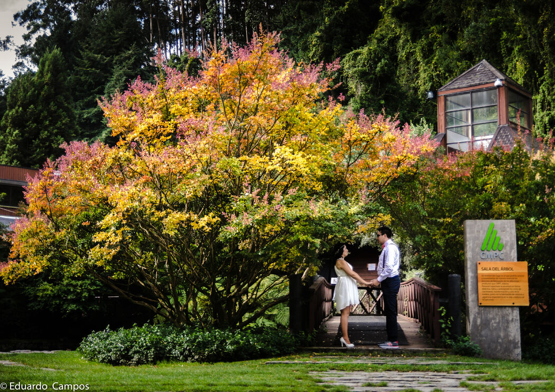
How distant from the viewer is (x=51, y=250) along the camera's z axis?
1102cm

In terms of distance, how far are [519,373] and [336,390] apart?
2.51 metres

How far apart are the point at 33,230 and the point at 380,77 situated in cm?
2380

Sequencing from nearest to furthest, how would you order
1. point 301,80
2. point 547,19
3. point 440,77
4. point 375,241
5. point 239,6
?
1. point 301,80
2. point 375,241
3. point 547,19
4. point 440,77
5. point 239,6

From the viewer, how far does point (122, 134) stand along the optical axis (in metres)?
10.3

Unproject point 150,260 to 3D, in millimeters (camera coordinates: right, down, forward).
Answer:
(-2836, 1456, 11594)

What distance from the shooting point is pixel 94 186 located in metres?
9.84

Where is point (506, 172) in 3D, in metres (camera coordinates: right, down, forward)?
(4.49, -0.46, 10.14)

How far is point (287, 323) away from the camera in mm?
12922

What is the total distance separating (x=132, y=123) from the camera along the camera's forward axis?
9656 millimetres

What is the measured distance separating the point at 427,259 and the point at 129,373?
21.5 feet

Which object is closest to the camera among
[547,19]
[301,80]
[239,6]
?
[301,80]

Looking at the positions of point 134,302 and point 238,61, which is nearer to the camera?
point 238,61

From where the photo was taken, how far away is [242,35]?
41844mm

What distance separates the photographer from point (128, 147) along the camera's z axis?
10.4 metres

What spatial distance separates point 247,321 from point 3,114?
34475 mm

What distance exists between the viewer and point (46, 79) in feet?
125

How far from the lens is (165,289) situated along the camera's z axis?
516 inches

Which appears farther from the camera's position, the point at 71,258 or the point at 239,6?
the point at 239,6

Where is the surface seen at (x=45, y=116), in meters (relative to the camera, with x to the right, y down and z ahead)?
(-16.58, -5.66, 36.94)

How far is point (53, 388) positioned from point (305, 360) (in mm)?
3550

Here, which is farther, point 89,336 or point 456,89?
point 456,89

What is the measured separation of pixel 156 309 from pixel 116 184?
10.1 feet
